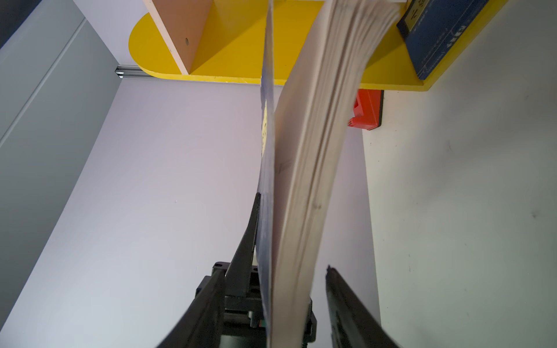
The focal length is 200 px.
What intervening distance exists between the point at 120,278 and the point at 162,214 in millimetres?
184

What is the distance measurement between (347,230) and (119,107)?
912 millimetres

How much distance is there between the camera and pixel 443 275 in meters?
0.261

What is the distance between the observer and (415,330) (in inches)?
12.03

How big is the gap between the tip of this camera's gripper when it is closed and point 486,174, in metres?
0.267

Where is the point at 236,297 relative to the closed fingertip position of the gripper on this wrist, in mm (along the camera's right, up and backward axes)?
(-31, -48, -67)

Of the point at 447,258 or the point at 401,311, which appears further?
the point at 401,311

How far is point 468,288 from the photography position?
22.6 cm

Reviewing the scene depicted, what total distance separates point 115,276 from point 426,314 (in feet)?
2.360

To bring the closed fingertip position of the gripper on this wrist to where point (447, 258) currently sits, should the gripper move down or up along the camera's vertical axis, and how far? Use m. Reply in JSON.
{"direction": "down", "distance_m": 0.059}

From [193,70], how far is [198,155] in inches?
14.58

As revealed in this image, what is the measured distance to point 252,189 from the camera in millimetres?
614

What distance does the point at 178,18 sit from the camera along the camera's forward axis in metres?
0.291

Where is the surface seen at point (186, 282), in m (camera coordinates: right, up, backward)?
(-0.233, -0.287, -0.530)

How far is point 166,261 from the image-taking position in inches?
21.72

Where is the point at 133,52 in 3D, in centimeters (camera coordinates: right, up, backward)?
(-25.4, 19.8, -35.4)

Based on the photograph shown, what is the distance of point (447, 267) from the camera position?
25.6cm

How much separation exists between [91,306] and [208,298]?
2.311ft

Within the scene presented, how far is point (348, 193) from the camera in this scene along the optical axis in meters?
0.569

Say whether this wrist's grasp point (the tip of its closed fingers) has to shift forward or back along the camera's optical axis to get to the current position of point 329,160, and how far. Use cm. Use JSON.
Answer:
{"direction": "back", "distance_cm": 2.9}

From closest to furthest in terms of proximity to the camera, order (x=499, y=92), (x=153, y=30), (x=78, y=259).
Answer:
(x=499, y=92), (x=153, y=30), (x=78, y=259)

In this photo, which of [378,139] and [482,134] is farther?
[378,139]

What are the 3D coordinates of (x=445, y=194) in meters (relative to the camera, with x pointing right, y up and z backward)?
(0.237, -0.032, -0.267)

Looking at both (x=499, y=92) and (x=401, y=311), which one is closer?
(x=499, y=92)

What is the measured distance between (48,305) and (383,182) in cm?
91.3

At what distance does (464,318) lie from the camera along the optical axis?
0.228 m

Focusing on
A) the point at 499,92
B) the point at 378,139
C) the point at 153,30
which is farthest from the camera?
the point at 378,139
